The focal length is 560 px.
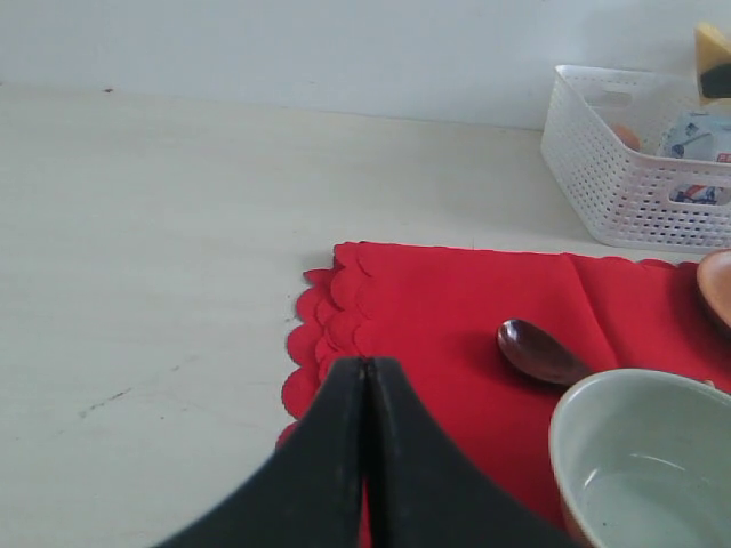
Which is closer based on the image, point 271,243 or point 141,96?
point 271,243

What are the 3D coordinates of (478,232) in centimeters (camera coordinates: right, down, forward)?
(10.0, -1.4, 48.9)

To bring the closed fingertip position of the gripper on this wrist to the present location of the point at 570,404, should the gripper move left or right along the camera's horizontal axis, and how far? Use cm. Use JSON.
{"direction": "right", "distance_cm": 9.6}

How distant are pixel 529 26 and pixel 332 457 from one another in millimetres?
627

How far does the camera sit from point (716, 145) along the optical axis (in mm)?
446

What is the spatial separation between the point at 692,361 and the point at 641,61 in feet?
1.30

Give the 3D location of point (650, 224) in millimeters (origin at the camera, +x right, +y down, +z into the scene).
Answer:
(240, -20, 474)

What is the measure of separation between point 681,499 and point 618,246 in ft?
0.83

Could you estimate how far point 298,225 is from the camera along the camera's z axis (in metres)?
0.47

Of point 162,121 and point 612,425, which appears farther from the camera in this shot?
point 162,121

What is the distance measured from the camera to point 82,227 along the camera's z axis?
1.430 feet

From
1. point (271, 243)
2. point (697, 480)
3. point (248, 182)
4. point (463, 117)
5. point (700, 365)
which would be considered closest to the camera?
point (697, 480)

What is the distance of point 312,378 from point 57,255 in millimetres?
216

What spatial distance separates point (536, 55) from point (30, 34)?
55.5cm

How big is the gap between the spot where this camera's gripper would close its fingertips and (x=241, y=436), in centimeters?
20.4

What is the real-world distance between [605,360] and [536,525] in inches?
13.31

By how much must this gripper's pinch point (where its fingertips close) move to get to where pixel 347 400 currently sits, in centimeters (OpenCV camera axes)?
(-0.4, -0.6, -2.5)

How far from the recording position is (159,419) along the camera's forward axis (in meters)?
0.30

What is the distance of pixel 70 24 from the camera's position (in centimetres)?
61.1

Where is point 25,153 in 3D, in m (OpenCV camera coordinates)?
(-0.308, -0.087, 0.519)

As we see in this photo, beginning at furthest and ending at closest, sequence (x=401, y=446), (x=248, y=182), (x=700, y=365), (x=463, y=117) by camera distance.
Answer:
(x=463, y=117)
(x=248, y=182)
(x=700, y=365)
(x=401, y=446)

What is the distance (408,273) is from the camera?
1.372 ft

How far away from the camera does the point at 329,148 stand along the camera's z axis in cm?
59.1

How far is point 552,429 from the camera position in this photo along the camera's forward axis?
25.2 centimetres

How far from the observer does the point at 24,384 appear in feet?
1.03

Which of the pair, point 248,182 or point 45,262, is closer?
point 45,262

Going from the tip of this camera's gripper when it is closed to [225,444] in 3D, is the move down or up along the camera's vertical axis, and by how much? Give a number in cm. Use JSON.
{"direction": "down", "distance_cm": 7.1}
